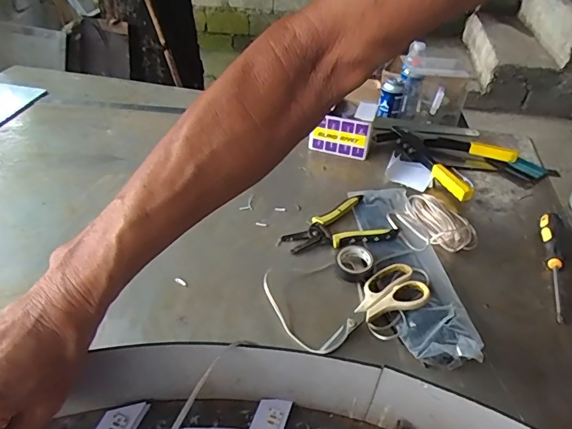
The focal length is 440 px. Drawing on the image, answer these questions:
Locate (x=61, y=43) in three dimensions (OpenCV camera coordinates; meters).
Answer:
(-0.828, -0.631, 1.630)

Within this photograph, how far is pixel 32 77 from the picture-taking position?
1031mm

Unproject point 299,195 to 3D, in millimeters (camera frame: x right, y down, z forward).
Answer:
(23, -32, 747)

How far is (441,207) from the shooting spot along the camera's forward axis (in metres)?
0.682

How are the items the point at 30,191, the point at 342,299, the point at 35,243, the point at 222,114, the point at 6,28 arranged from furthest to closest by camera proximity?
1. the point at 6,28
2. the point at 30,191
3. the point at 35,243
4. the point at 342,299
5. the point at 222,114

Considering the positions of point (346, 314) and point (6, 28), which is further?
point (6, 28)

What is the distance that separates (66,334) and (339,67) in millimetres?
257

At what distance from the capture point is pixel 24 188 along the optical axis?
72.8 centimetres

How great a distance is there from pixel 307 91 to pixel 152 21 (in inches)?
61.06

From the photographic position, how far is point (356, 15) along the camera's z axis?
11.11 inches

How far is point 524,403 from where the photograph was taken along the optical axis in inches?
18.93

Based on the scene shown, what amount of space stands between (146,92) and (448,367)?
0.852 metres

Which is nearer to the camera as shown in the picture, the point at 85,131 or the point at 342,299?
the point at 342,299

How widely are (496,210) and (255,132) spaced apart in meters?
0.610

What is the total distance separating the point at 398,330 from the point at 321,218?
0.222 m

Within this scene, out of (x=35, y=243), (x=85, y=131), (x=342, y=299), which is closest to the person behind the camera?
(x=342, y=299)

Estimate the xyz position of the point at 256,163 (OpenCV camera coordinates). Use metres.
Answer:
(-0.022, -0.039, 0.331)

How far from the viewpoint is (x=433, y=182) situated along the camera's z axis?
31.10 inches

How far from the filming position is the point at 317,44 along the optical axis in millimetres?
306

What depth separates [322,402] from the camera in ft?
1.205

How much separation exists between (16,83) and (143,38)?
76.7 cm

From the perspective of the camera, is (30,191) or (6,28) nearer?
(30,191)

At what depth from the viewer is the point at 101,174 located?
77.0 centimetres
